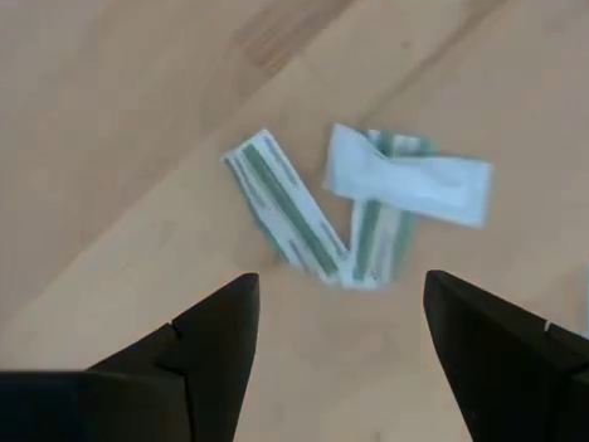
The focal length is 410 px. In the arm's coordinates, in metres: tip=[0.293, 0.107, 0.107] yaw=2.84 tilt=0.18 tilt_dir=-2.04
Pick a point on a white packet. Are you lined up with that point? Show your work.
White packet: at (408, 189)
Where the gripper would land: (315, 216)
Gap right in the image ≈ 0.047 m
Gap up in the image ≈ 0.015 m
Image right, in the arm's axes = (cos(yaw), sin(yaw)) = (cos(2.84), sin(2.84)) = (-0.955, 0.297)
Image up, in the arm's axes = (-sin(yaw), cos(yaw)) = (-0.297, -0.955)
Move = gap right × image right + gap up × image up = 0.047 × (-0.955, 0.297) + 0.015 × (-0.297, -0.955) = (-0.049, 0.000) m
New position = tip + move = (0.293, 0.107) + (-0.049, 0.000) = (0.244, 0.107) m
Length of the move = √((-0.049)² + 0.000²) = 0.049 m
Lined up (within 0.02 m)? 0.049 ≥ 0.02, so no
